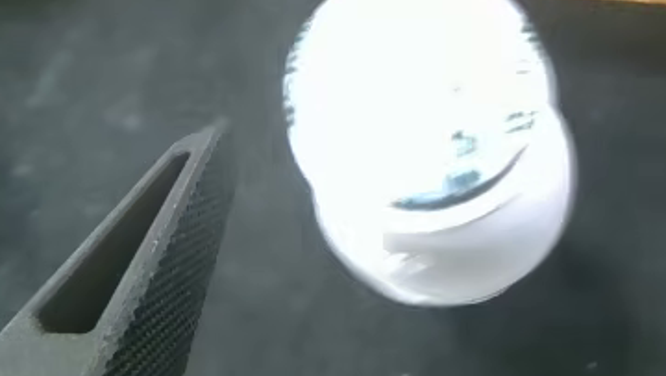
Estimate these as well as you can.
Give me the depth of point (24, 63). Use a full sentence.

Point (24, 63) is at a depth of 261 millimeters.

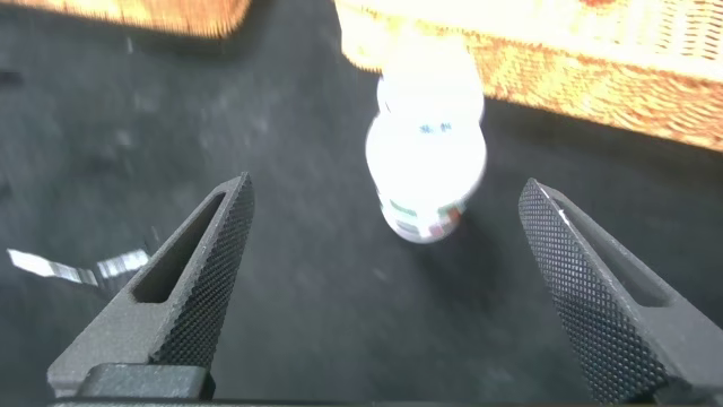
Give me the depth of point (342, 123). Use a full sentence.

Point (342, 123) is at a depth of 272 millimeters.

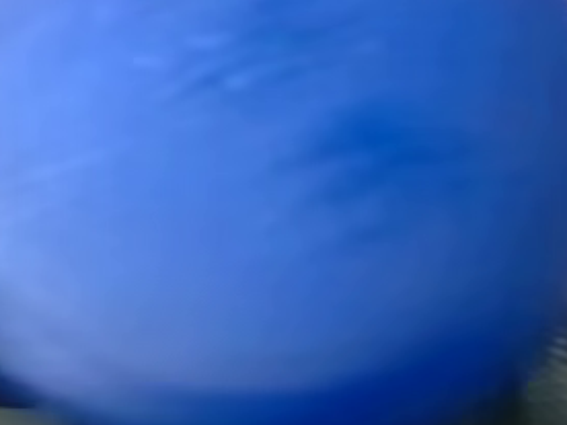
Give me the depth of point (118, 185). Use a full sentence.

Point (118, 185) is at a depth of 70 millimeters.

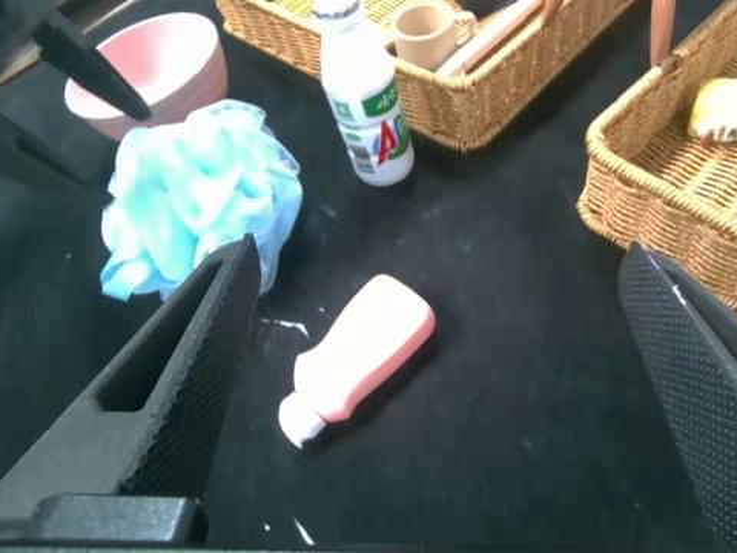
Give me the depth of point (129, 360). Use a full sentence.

Point (129, 360) is at a depth of 90 millimeters.

